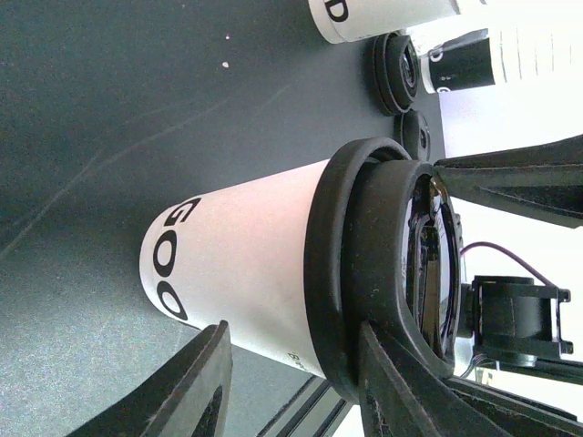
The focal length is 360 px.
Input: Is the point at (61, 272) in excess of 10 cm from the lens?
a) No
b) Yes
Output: b) Yes
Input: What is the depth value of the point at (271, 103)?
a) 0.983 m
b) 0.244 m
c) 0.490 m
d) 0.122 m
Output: b) 0.244 m
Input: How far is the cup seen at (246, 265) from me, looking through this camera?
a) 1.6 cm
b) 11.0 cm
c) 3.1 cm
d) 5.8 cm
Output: b) 11.0 cm
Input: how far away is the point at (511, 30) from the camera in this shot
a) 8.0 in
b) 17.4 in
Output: b) 17.4 in
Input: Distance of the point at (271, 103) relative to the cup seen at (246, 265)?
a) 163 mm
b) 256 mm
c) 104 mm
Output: a) 163 mm
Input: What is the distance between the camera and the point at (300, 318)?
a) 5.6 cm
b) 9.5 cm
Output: b) 9.5 cm
